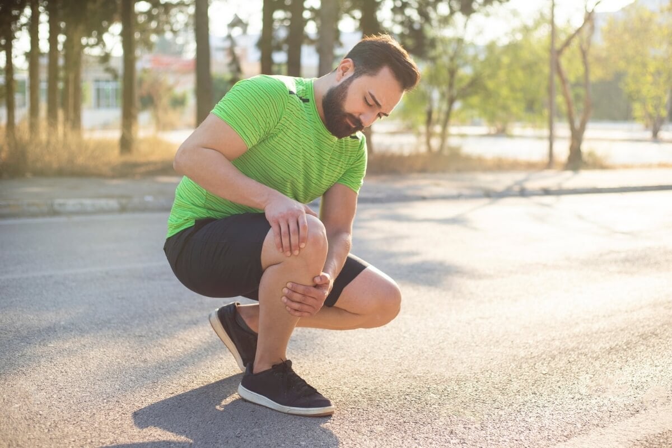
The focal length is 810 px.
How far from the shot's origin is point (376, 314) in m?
3.75

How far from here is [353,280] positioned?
368 centimetres

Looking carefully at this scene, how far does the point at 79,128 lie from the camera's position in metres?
20.2

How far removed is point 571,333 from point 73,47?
63.1ft

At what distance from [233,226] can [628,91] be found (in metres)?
44.7

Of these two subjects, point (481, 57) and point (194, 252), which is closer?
point (194, 252)

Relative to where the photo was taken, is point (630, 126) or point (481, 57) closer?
point (481, 57)

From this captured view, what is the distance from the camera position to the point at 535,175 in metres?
19.3

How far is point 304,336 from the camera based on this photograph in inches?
184

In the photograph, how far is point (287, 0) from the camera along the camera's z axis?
19.9 m

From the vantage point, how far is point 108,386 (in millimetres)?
3717

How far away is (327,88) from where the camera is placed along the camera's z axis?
11.5 feet

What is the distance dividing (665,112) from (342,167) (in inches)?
1774

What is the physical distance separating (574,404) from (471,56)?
24371 millimetres

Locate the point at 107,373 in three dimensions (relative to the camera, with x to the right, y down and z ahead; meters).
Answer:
(-1.10, 0.72, 3.91)

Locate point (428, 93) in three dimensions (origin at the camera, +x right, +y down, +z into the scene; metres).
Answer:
(3.15, -4.45, 27.67)

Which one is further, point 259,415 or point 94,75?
point 94,75

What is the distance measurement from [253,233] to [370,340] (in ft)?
5.05

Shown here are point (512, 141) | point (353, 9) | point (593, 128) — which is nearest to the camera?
point (353, 9)

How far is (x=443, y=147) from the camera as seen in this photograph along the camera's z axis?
26.2 meters

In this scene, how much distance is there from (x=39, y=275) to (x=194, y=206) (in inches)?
128

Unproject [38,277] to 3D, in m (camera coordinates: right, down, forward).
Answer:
(-2.30, 0.41, 6.29)

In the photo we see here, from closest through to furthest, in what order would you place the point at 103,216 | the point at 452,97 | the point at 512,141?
the point at 103,216 < the point at 452,97 < the point at 512,141
